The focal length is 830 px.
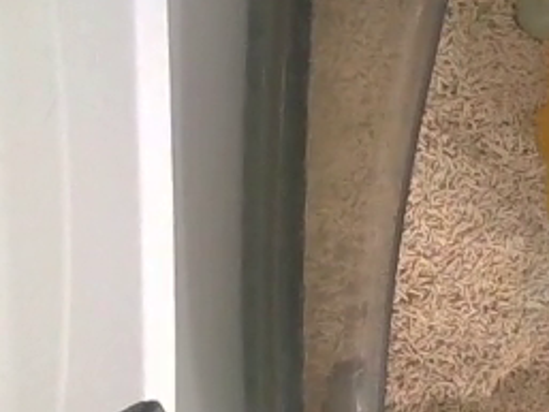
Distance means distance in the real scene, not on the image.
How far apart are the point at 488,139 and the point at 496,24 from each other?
0.173ft

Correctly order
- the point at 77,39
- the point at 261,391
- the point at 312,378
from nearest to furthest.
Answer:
the point at 77,39
the point at 312,378
the point at 261,391

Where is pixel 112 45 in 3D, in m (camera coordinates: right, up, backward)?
(-0.040, 0.040, -0.230)

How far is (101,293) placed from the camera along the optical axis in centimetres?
24.1

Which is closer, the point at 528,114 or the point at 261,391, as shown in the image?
the point at 261,391

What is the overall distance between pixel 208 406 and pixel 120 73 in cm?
15.6

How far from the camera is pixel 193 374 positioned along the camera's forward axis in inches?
12.99

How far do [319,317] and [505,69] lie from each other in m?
0.18

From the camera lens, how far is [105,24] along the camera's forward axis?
232 mm

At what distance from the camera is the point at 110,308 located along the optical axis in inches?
9.33

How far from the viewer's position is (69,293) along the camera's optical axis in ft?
0.84

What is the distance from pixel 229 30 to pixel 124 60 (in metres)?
0.11

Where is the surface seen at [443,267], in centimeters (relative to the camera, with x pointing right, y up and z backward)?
(7.6, -2.8, -37.1)

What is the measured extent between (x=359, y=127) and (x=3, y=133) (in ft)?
0.36

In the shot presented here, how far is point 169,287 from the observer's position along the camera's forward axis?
228 millimetres

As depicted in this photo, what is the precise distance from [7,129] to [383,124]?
0.384ft

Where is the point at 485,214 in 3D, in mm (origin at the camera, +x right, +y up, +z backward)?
(98, -3, -382)

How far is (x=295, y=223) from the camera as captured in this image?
0.28m

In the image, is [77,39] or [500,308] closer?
[77,39]

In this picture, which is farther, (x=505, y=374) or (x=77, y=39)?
(x=505, y=374)

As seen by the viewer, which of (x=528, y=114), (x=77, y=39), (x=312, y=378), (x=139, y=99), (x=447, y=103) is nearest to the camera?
(x=139, y=99)

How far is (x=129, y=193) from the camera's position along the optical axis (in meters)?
0.23

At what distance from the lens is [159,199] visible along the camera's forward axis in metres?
0.23
